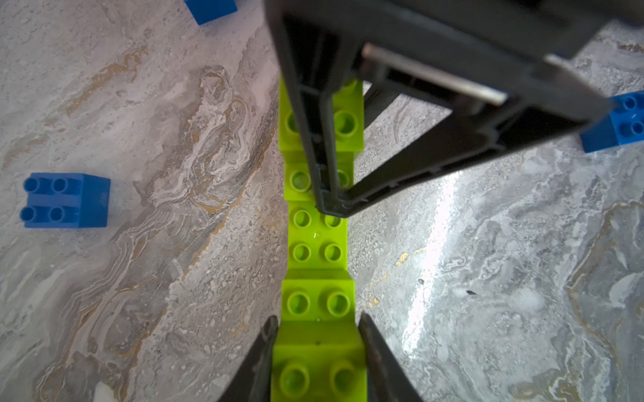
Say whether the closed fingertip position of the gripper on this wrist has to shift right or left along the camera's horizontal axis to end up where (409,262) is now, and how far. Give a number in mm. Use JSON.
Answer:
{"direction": "right", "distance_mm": 62}

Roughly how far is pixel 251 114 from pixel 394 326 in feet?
0.566

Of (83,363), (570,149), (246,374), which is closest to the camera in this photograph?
(246,374)

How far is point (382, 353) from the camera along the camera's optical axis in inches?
2.81

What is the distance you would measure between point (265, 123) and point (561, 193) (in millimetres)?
223

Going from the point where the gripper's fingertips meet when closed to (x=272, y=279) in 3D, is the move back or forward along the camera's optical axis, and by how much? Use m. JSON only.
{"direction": "forward", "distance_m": 0.059}

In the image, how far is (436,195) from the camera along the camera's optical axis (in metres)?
0.163

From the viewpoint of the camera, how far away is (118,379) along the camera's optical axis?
0.478 ft

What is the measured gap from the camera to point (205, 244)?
155 millimetres

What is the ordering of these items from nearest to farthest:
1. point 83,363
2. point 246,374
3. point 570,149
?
point 246,374 < point 83,363 < point 570,149

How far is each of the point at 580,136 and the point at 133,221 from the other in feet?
1.085

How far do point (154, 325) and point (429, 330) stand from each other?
0.605 feet

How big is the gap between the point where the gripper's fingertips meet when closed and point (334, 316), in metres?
0.009

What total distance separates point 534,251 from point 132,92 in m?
0.309

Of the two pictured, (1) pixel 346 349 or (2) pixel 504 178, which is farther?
(2) pixel 504 178

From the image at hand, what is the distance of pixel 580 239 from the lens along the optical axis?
0.536 ft

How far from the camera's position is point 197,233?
0.511 feet

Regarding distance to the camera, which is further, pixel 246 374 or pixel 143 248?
pixel 143 248

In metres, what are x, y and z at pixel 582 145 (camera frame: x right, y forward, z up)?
(0.198, 0.170, 0.036)

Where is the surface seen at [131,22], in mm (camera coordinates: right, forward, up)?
(-141, 169, 122)

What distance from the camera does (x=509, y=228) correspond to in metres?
0.163

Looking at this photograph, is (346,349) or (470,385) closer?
(346,349)

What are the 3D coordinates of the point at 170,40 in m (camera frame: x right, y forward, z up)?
(-0.111, 0.168, 0.109)

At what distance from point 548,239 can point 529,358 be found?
0.079 metres

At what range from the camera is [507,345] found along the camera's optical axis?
0.155 metres

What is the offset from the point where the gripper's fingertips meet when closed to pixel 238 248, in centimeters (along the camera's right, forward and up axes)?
(-5.6, 6.0, 1.8)

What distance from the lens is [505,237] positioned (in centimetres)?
16.2
